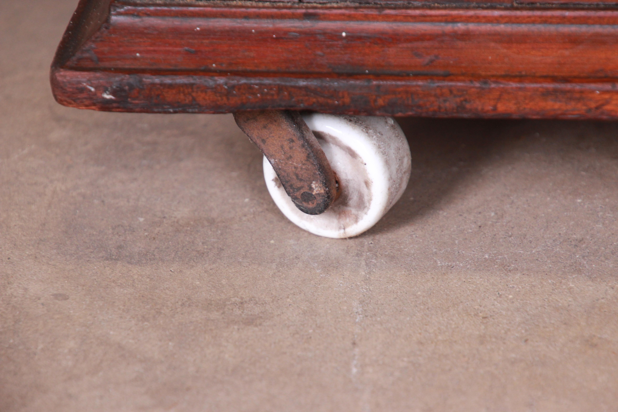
the rusty metal caster fork camera distance ... 28cm
